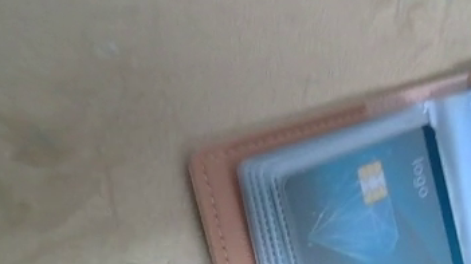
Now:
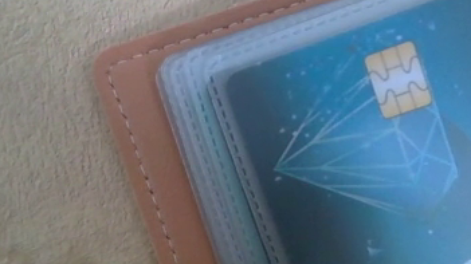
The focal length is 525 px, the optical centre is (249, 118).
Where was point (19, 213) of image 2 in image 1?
[137, 236]
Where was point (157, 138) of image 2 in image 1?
[234, 190]
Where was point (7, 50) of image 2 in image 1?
[142, 122]
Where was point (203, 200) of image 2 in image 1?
[261, 234]
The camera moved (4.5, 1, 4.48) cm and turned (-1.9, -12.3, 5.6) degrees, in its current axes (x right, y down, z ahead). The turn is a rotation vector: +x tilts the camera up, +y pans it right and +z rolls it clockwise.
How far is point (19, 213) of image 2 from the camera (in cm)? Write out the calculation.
In image 1: (137, 236)
Lens distortion: small
With the camera's turn undone = (137, 236) rotated by (1.9, 12.3, -5.6) degrees = (262, 220)
Shift in x = 262 − 19 = 243 px
Pixels from centre = 262 − 249 = 13 px
Depth = (focal length × move right − pixels from centre × move ahead) / shift = (525 × 4.5 − 13 × 4.48) / 243 = (2362.5 − 58.24) / 243 = 2304.26 / 243 = 9.5 cm
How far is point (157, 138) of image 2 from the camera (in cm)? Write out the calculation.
In image 1: (234, 190)
Lens distortion: small
With the camera's turn undone = (234, 190) rotated by (1.9, 12.3, -5.6) degrees = (354, 169)
Shift in x = 354 − 157 = 197 px
Pixels from centre = 354 − 249 = 105 px
Depth = (focal length × move right − pixels from centre × move ahead) / shift = (525 × 4.5 − 105 × 4.48) / 197 = (2362.5 − 470.4) / 197 = 1892.1 / 197 = 9.6 cm
